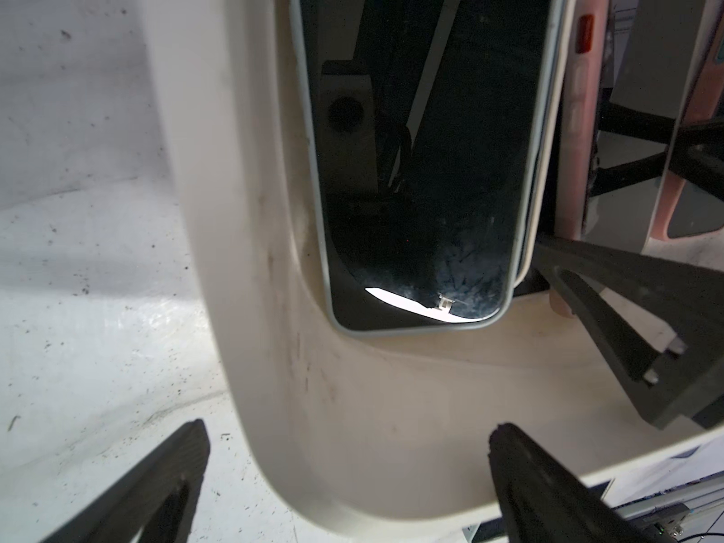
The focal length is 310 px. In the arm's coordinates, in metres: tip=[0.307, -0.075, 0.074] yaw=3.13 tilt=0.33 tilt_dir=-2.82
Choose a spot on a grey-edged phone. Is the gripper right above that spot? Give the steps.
Grey-edged phone: at (415, 164)
Where the gripper would land: (353, 440)
Offset right in the picture ≈ 0.032 m
Offset up in the picture ≈ 0.074 m
Picture right, in the arm's axes = (cos(yaw), sin(yaw)) = (cos(3.13), sin(3.13)) = (-1.000, 0.012)
Picture up, in the arm's axes = (-sin(yaw), cos(yaw)) = (-0.012, -1.000)
Move = offset right × picture right + offset up × picture up = 0.032 × (-1.000, 0.012) + 0.074 × (-0.012, -1.000) = (-0.033, -0.074) m
Target = tip + move = (0.307, -0.075) + (-0.033, -0.074) = (0.274, -0.149) m
Length of the move = √((-0.033)² + (-0.074)²) = 0.081 m
Lined up (within 0.02 m)? 0.081 ≥ 0.02, so no
